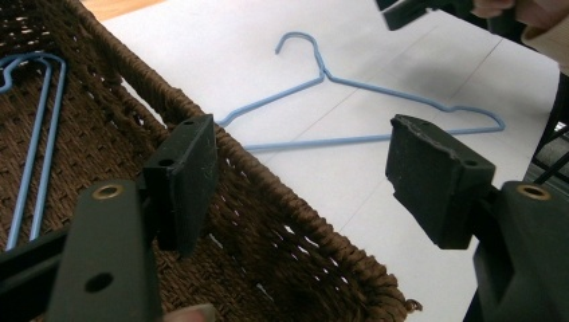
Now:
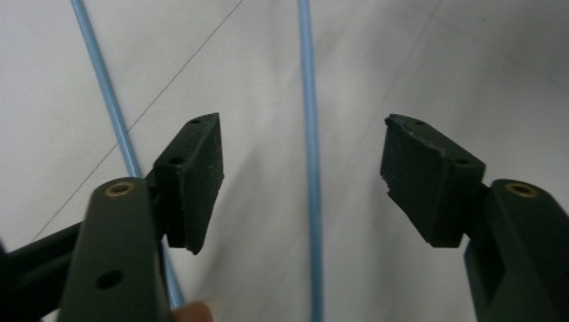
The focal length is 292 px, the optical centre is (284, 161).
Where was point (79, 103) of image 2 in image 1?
[297, 109]
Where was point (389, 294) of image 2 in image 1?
hidden
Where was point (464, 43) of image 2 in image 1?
[459, 120]
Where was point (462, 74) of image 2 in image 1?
[457, 131]
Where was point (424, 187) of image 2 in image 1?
on the gripper
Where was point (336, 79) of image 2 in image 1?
hidden
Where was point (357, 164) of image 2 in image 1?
hidden
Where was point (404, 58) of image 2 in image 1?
[431, 120]
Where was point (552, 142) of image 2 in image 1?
[500, 165]
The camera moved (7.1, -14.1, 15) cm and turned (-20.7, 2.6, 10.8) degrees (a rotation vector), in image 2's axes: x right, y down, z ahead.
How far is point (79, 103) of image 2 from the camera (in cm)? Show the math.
Match in image 1: (297, 109)
Lens distortion: small
Corrected for the turn = (297, 109) rotated by (20.7, -2.6, -10.8) degrees = (262, -13)
Shift in x = 262 − 79 = 183 px
Pixels from centre = 262 − 284 = -22 px
Depth = (focal length × move right − pixels from centre × move ahead) / shift = (292 × 7.1 − (-22) × 15) / 183 = (2073.2 − (-330)) / 183 = 2403.2 / 183 = 13.1 cm
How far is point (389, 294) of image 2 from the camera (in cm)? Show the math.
Match in image 1: hidden, so can't triangulate
Depth by eye ≈ 12.0 cm
